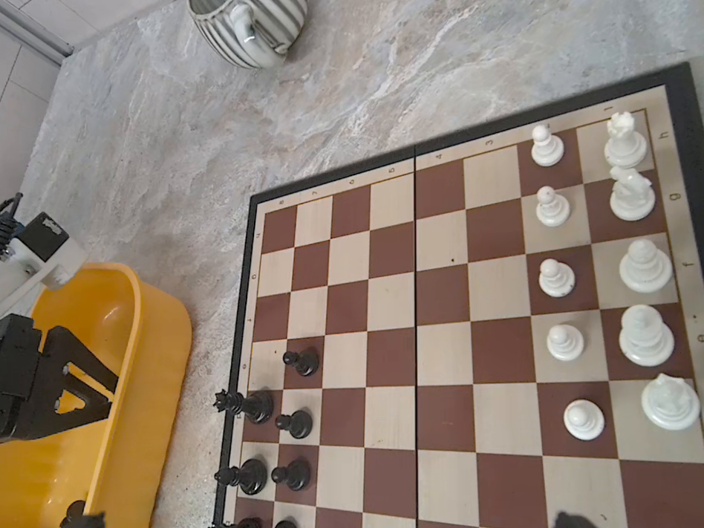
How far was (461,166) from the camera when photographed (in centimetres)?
30.6

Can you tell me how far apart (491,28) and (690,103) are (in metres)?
0.140

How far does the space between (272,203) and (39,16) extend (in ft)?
2.028

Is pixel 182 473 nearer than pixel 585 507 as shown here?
No

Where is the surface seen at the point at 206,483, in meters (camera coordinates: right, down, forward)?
(-0.106, 0.148, 0.358)

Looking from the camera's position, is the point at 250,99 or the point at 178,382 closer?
the point at 178,382

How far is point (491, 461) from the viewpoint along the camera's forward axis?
24.8cm

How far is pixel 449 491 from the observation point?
10.01 inches

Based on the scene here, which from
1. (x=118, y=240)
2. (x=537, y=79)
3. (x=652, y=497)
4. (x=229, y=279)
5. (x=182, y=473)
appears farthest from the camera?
(x=118, y=240)

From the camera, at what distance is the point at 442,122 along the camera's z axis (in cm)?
34.5

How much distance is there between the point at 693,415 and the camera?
210mm

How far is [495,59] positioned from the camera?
0.337 m

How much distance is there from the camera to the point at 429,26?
376mm

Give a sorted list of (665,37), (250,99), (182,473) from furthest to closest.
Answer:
(250,99), (182,473), (665,37)

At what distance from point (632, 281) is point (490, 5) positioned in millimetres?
213

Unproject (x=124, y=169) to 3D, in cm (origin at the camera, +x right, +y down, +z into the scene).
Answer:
(-26.0, -9.9, 55.3)

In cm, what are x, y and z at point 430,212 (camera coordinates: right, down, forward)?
(4.6, -2.9, 30.8)

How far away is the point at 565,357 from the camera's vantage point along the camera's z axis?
24.1 cm

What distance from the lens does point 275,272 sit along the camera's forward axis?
361mm

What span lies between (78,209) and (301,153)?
337 mm

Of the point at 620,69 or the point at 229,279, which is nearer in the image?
the point at 620,69

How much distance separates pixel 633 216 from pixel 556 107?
0.249ft
